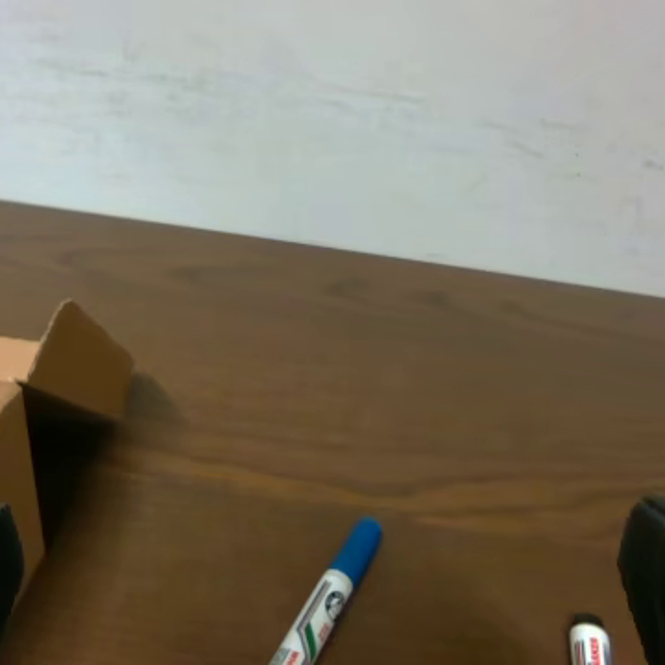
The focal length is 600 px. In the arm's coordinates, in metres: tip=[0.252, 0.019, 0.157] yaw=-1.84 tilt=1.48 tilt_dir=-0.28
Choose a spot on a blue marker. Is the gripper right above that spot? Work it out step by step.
Blue marker: at (335, 590)
Where the gripper would land: below the picture
Offset right in the picture ~ 0.028 m
Offset up in the picture ~ 0.107 m
Picture right, in the arm's axes = (cos(yaw), sin(yaw)) = (cos(-1.84), sin(-1.84)) = (-0.266, -0.964)
Picture up, in the arm's axes = (-sin(yaw), cos(yaw)) = (0.964, -0.266)
Move = offset right * picture right + offset up * picture up = 0.028 * (-0.266, -0.964) + 0.107 * (0.964, -0.266) = (0.096, -0.055) m
New position = tip + move = (0.252, 0.019) + (0.096, -0.055) = (0.348, -0.036) m
Length of the move = sqrt(0.096**2 + (-0.055)**2) = 0.111 m
Lined up (within 0.02 m)? 0.111 >= 0.02, so no
